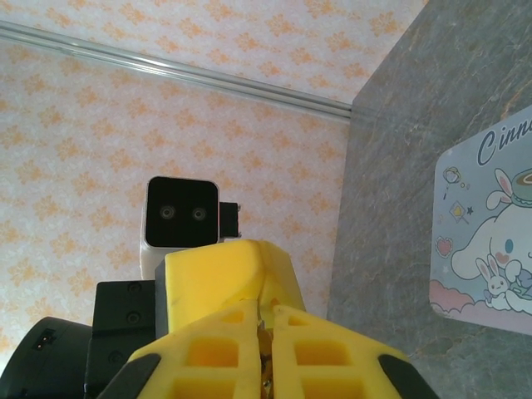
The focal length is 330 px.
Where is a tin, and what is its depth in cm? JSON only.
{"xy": [486, 241], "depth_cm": 20.2}
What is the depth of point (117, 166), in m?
0.763
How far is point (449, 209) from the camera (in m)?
0.244
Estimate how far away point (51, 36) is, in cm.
78.4
